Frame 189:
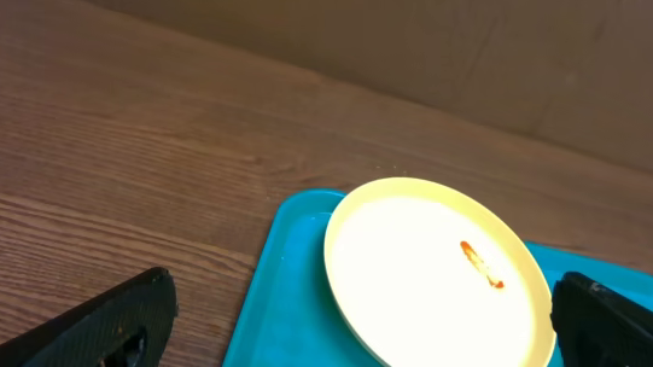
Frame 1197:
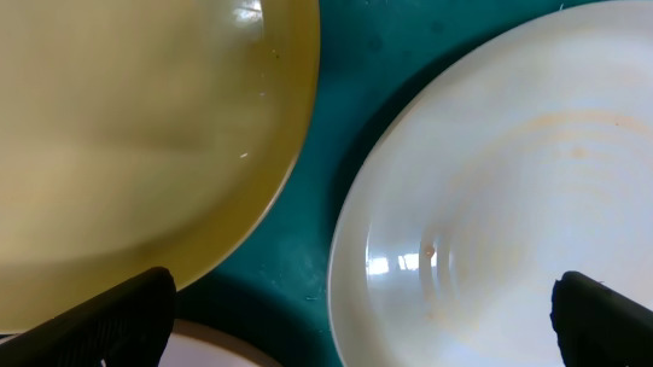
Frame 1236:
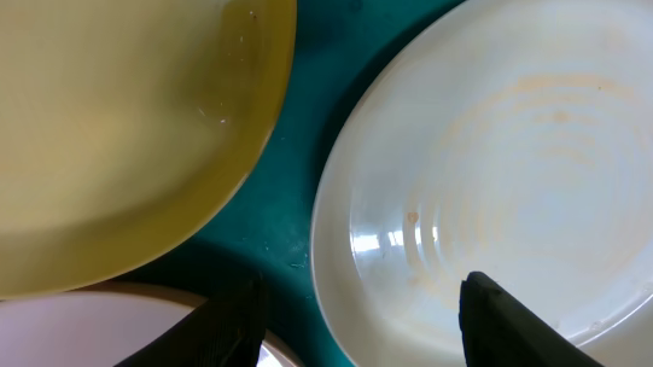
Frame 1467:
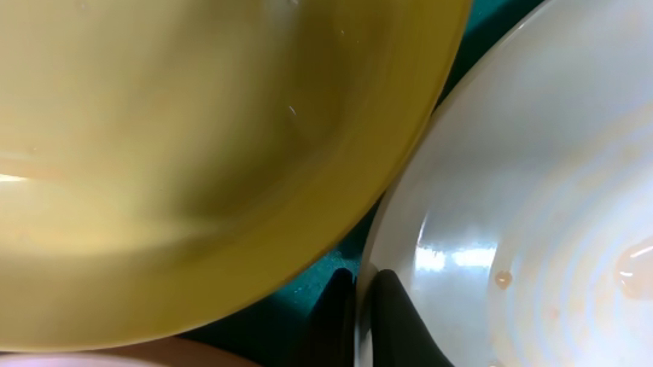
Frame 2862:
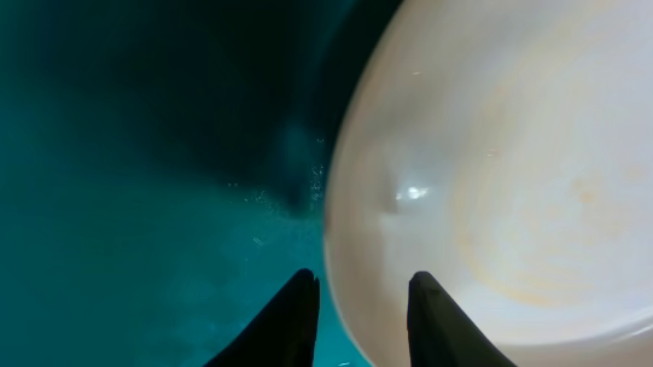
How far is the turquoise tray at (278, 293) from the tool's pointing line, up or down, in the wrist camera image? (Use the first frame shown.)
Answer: 0.136 metres down
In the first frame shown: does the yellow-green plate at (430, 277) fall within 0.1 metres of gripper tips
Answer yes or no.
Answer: No
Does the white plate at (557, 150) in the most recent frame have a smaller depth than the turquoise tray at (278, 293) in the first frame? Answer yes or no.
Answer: Yes
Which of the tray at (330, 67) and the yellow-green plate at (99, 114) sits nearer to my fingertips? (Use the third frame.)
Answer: The tray
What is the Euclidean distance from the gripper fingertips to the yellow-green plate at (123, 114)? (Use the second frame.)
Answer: 0.090 metres
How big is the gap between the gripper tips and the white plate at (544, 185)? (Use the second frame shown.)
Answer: 0.092 metres
